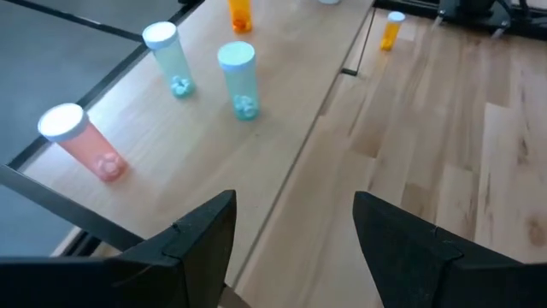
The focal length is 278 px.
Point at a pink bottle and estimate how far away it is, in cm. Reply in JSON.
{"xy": [81, 141], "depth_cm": 17.2}
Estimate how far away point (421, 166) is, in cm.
37.6
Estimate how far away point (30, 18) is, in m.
2.13
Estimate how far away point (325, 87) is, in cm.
25.9
